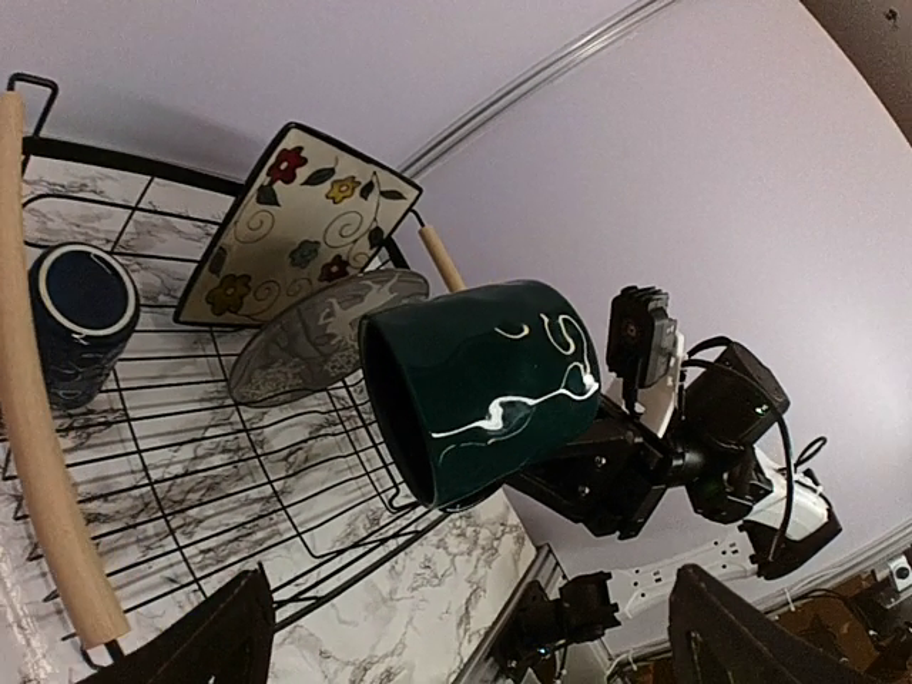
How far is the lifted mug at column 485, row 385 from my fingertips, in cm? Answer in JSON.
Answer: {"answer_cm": 9.8}
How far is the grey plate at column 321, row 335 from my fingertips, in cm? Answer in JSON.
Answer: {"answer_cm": 38.4}
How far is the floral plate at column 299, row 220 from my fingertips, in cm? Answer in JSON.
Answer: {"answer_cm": 40.1}
